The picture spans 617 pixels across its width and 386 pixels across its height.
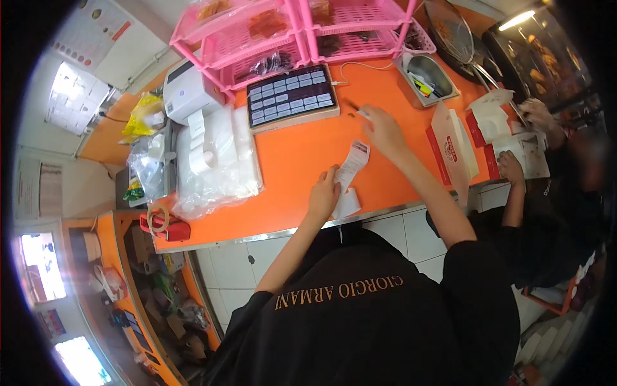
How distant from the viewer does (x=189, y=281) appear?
1346 millimetres

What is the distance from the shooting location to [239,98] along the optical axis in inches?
23.11

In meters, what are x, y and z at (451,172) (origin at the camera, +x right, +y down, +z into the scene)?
(0.364, -0.057, 0.423)

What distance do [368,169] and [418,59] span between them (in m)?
0.427

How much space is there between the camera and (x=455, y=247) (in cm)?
137.6

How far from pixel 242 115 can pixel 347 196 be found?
1.334 ft

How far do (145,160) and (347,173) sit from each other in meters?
0.686

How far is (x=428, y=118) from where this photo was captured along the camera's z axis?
0.493 meters

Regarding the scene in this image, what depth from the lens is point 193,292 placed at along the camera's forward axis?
131.9 cm

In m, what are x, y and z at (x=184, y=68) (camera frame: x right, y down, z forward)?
(-0.422, -0.414, 0.446)

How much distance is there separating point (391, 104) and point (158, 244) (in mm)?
1062

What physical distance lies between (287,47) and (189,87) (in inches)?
14.66

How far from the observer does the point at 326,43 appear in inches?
20.94

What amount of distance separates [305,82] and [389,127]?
0.988ft

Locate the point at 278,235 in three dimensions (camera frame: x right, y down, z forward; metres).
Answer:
(-0.094, 0.114, 0.537)

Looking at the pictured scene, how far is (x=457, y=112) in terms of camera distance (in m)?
0.537

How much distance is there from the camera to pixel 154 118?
0.478 m

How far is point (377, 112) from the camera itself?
0.381 m
